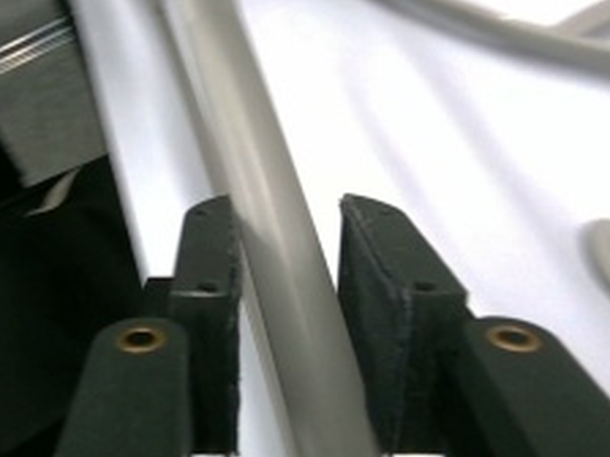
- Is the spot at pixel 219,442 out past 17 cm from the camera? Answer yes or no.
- no
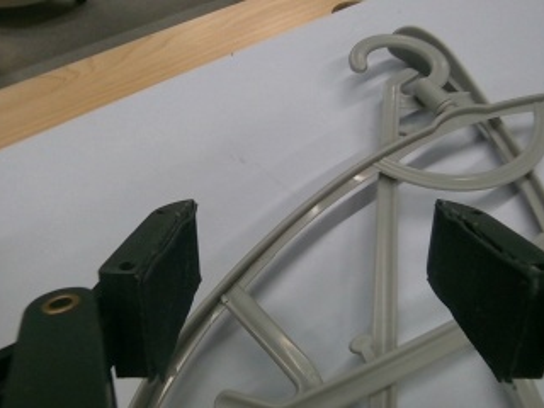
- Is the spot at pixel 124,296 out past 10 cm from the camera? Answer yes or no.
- no
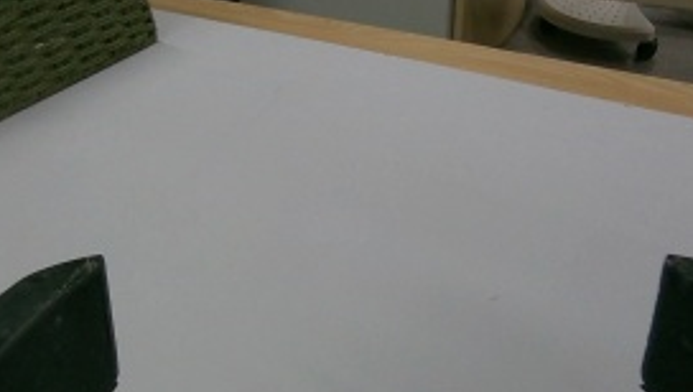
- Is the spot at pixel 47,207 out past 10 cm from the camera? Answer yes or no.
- yes
